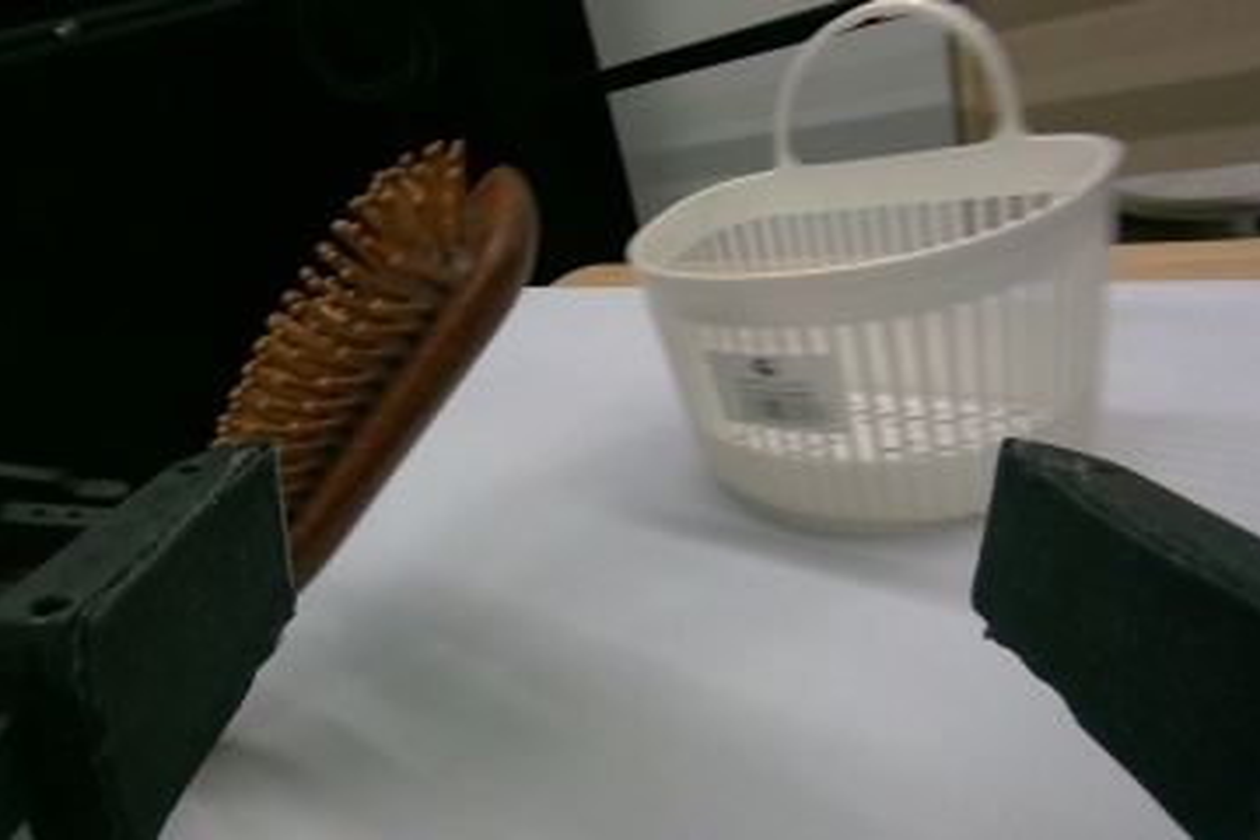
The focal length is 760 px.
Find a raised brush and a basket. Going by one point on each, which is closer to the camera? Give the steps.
Raised brush: at (383, 330), depth ≈ 17.7 cm
Basket: at (873, 330), depth ≈ 22.0 cm
Compare the depths: 17.7 < 22.0
Answer: raised brush
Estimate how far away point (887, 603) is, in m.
0.235
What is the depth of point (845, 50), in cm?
133.3
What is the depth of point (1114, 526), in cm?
7.4
